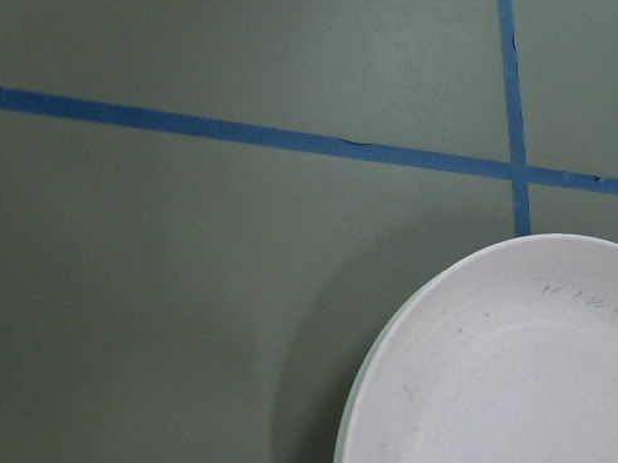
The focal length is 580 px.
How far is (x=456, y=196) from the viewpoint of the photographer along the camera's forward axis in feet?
0.988

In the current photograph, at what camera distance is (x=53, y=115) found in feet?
0.864

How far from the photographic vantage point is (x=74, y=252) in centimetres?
25.1

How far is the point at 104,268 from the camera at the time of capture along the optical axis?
252 millimetres

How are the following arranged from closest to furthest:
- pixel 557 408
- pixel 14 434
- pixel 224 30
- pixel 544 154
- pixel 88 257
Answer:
pixel 14 434
pixel 88 257
pixel 557 408
pixel 224 30
pixel 544 154

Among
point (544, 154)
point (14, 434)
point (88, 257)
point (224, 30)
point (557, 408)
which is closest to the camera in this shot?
point (14, 434)

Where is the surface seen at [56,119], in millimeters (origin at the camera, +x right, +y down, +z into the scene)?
(-111, -50, 264)

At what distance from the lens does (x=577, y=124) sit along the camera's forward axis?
332 mm

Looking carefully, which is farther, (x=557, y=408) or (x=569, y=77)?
(x=569, y=77)

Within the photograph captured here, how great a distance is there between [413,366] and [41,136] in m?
0.192

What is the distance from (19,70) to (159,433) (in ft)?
0.557

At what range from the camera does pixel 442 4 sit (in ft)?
1.082

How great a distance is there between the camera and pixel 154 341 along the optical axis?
250 mm

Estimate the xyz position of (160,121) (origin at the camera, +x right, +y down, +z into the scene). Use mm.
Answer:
(-68, -51, 274)

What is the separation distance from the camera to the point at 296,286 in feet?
0.884

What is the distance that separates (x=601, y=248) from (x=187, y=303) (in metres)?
0.193

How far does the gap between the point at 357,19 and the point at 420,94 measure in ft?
0.173

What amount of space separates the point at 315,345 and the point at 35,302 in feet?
0.388

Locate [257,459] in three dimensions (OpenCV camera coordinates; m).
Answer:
(-0.022, 0.097, 0.247)

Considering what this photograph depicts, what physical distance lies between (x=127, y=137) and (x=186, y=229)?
50 millimetres

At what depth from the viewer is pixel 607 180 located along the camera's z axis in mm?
327

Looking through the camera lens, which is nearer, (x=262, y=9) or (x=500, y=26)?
(x=262, y=9)

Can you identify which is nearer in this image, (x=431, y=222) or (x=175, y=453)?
(x=175, y=453)
